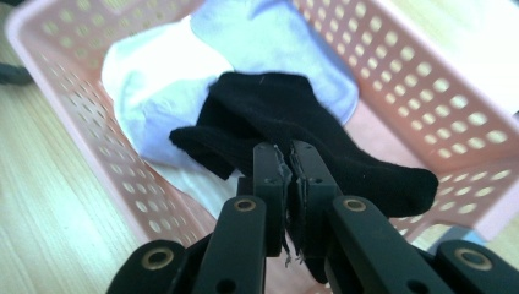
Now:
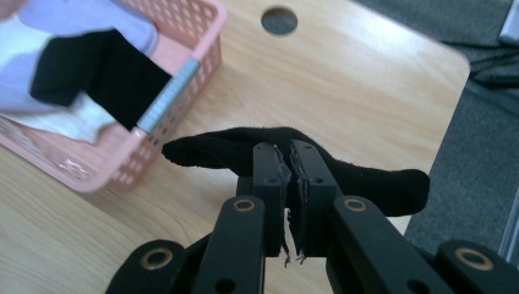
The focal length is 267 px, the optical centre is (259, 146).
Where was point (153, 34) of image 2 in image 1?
[355, 100]
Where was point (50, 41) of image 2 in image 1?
[224, 74]
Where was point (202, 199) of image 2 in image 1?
out of view
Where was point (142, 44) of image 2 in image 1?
[337, 113]
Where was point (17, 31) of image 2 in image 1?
[186, 43]
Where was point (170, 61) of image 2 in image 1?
[366, 148]
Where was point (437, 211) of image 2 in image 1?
out of view
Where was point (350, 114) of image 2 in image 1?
out of view
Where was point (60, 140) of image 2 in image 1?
[199, 212]
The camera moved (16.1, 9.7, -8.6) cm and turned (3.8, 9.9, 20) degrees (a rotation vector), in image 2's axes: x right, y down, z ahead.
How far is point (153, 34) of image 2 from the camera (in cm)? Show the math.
In image 1: (355, 100)
Lens distortion: small
Without the rotation = (355, 100) rotated by (-3.8, -9.9, -20) degrees = (288, 99)
Disparity in x = 288 − 153 = 135 px
Pixels from centre = 288 − 259 = 29 px
Depth = (focal length × move right − pixels from centre × move ahead) ÷ disparity = (267 × 16.1 − 29 × (-8.6)) ÷ 135 = (4298.7 − (-249.4)) ÷ 135 = 4548.1 ÷ 135 = 33.7 cm
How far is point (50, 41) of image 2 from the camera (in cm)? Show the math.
In image 1: (224, 74)
Lens distortion: small
Without the rotation = (224, 74) rotated by (-3.8, -9.9, -20) degrees = (157, 114)
Disparity in x = 157 − 50 = 107 px
Pixels from centre = 157 − 259 = -102 px
Depth = (focal length × move right − pixels from centre × move ahead) ÷ disparity = (267 × 16.1 − (-102) × (-8.6)) ÷ 107 = (4298.7 − 877.2) ÷ 107 = 3421.5 ÷ 107 = 32.0 cm
